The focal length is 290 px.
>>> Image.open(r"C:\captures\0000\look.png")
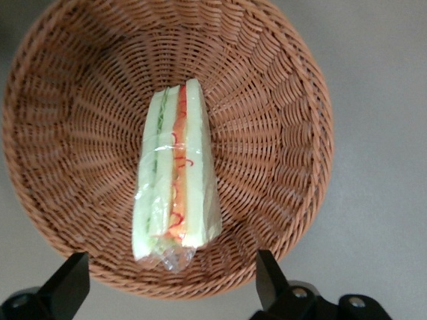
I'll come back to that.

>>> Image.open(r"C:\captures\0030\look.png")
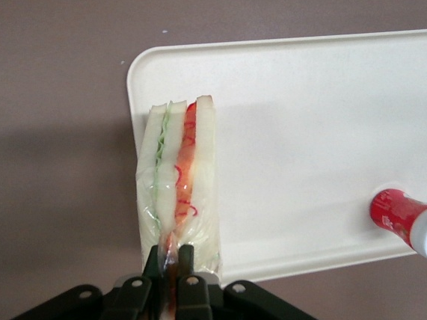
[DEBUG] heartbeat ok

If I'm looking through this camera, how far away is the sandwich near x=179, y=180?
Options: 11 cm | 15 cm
15 cm

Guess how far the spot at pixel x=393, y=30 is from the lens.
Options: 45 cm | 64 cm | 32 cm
32 cm

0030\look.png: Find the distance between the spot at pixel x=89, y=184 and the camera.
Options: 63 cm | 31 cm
31 cm

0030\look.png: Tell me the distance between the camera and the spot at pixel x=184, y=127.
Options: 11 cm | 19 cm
19 cm

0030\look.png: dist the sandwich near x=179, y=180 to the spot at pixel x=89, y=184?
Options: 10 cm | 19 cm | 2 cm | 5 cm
19 cm

